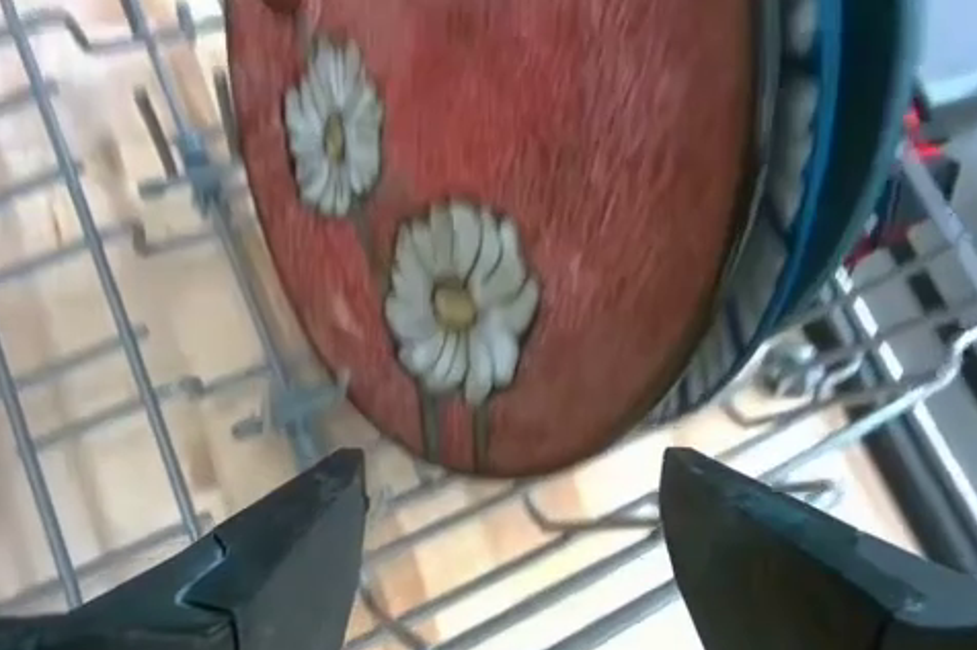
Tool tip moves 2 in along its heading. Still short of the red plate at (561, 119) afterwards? Yes.
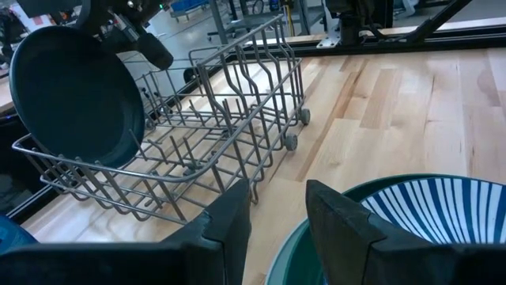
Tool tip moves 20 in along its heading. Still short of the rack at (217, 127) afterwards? No.
